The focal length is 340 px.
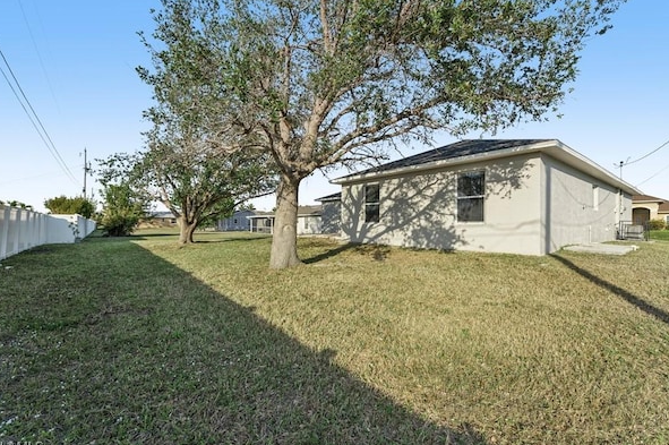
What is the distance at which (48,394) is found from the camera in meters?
2.54

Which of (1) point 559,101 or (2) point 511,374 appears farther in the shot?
(1) point 559,101

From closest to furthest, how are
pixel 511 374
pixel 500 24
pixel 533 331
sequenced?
pixel 511 374 → pixel 533 331 → pixel 500 24

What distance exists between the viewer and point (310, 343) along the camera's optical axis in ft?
12.1

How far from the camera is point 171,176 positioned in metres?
15.5

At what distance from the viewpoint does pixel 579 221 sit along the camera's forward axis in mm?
11875

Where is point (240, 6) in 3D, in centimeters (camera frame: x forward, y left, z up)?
(699, 197, 451)

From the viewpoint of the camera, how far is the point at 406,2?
6.08 metres

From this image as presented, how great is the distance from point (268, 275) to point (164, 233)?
2992 cm

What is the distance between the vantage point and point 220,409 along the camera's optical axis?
95.5 inches

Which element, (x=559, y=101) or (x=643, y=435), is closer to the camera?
(x=643, y=435)

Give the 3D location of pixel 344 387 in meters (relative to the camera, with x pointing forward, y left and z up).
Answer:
(2.78, -0.08, -1.35)

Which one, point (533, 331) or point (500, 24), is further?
point (500, 24)

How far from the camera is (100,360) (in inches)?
124

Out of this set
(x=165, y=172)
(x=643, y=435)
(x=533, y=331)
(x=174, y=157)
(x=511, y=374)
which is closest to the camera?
(x=643, y=435)

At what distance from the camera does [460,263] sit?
851 cm

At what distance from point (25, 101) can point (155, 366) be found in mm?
16661

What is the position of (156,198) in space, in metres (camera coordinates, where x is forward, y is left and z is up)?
(16.90, 8.97, 1.20)

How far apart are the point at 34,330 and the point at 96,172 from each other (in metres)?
13.4

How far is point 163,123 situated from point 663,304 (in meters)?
12.5

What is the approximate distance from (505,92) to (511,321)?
4.67 metres

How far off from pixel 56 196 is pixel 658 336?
3319 cm

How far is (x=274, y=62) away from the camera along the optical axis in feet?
22.8
